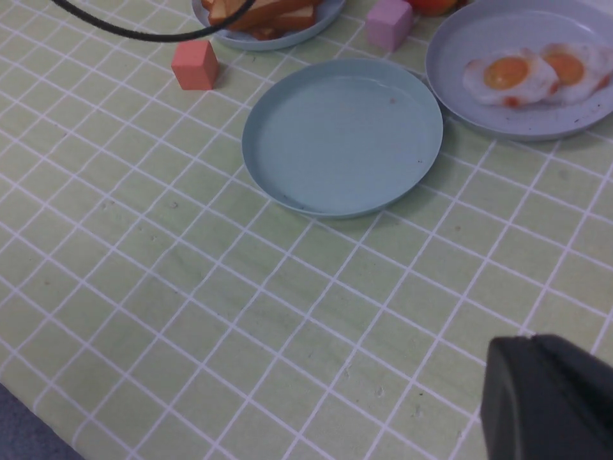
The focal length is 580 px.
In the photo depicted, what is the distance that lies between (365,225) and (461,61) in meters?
0.210

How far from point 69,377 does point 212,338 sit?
121 mm

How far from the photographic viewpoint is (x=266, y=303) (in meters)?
0.476

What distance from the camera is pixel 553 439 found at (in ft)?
0.271

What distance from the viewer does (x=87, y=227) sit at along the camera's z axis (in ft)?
1.789

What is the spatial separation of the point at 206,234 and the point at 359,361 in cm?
18.1

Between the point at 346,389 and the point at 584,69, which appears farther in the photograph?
the point at 584,69

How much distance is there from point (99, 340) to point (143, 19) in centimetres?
40.8

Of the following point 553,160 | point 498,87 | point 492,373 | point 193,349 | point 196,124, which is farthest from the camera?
point 196,124

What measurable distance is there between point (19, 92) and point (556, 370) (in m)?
0.700

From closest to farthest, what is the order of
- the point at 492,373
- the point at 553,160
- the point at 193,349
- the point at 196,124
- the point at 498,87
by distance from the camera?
the point at 492,373 → the point at 193,349 → the point at 553,160 → the point at 498,87 → the point at 196,124

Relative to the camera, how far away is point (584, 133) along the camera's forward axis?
52.1cm

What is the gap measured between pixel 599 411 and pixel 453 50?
55.5 centimetres

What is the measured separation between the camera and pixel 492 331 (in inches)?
17.26

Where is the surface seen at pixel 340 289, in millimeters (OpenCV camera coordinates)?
(27, 49, 474)

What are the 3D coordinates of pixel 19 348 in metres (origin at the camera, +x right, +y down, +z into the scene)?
(-0.244, 0.101, 0.488)

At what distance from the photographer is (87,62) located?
672mm

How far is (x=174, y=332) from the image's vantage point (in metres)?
0.475

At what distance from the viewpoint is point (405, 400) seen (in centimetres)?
42.0

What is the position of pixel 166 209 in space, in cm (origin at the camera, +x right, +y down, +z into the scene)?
(-13.1, -1.9, 54.3)

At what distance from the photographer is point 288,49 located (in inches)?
24.97

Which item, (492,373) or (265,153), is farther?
(265,153)

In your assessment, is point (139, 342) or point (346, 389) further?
point (139, 342)
